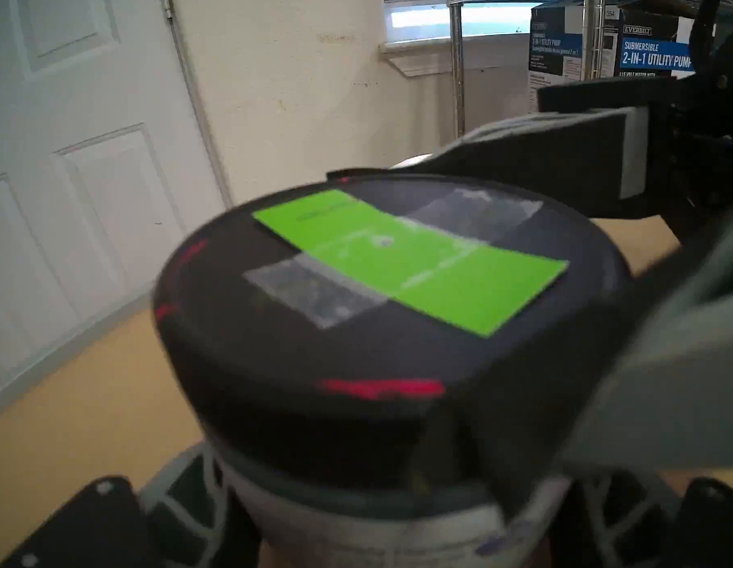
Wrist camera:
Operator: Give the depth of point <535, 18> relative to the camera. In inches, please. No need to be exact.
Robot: 25 inches
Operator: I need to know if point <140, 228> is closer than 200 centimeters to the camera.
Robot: Yep
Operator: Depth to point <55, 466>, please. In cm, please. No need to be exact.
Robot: 13 centimeters
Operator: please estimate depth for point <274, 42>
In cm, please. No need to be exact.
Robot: 78 centimeters
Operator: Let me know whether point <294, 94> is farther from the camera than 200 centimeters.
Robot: Nope
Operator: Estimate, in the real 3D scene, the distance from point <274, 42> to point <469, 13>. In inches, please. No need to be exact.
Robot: 17 inches
